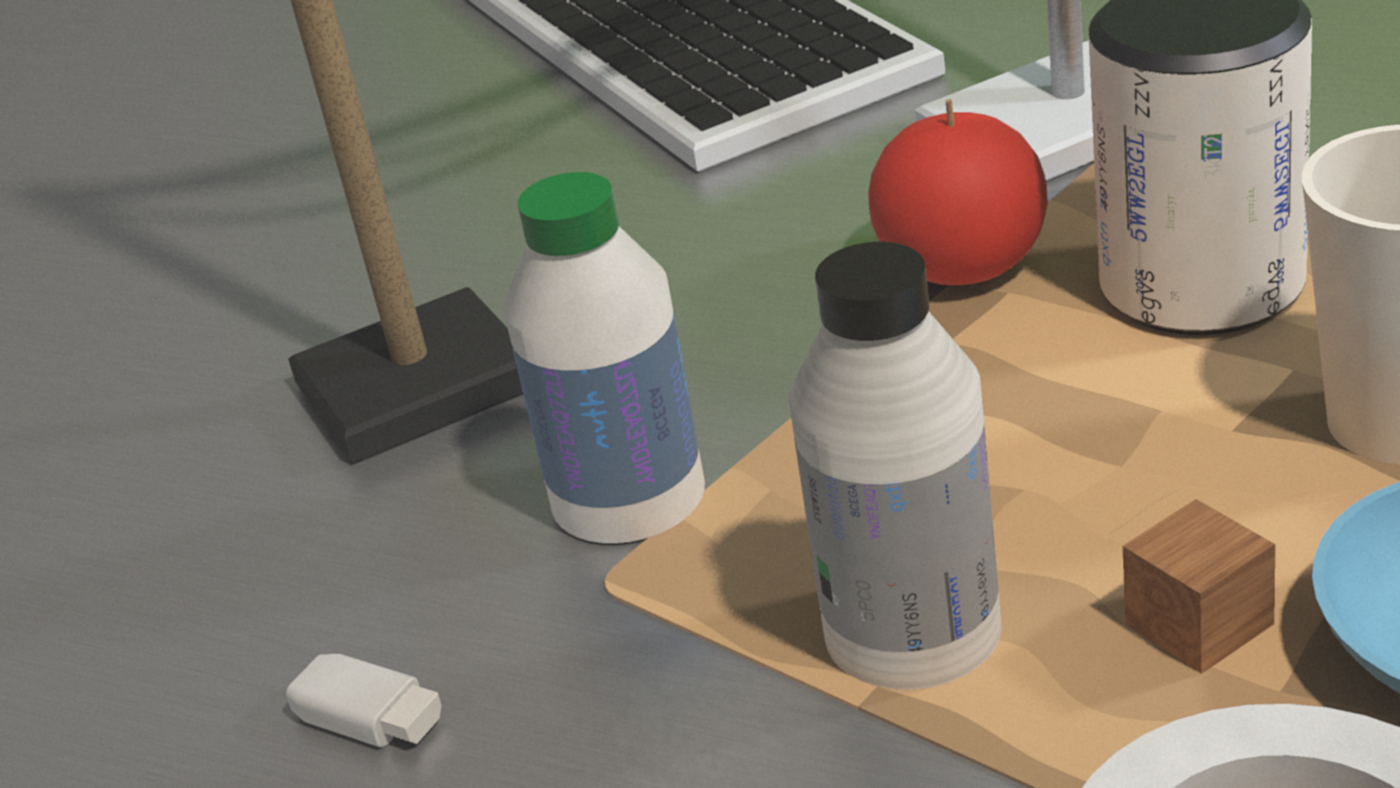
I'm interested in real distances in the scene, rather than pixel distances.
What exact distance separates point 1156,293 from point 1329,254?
4.18 inches

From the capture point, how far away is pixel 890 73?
91.3cm

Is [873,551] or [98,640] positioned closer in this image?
[873,551]

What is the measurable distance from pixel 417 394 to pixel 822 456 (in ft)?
0.759

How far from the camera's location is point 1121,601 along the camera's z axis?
619 millimetres

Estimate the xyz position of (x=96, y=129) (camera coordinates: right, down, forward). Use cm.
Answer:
(-30.2, -13.3, 102.1)

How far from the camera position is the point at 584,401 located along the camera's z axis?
25.47 inches

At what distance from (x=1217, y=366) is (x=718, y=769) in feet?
0.802

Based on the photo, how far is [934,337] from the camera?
1.823ft

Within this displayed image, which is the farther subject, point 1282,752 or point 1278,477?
point 1278,477

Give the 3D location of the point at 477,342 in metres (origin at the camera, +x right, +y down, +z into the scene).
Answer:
(-0.084, -0.020, 0.771)

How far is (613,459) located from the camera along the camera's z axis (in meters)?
0.660

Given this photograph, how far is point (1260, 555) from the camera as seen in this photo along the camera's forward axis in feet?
1.908

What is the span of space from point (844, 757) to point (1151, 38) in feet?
0.876

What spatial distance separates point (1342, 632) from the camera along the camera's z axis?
557 millimetres

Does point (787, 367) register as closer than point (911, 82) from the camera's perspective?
Yes

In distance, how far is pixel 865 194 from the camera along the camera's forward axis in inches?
33.49
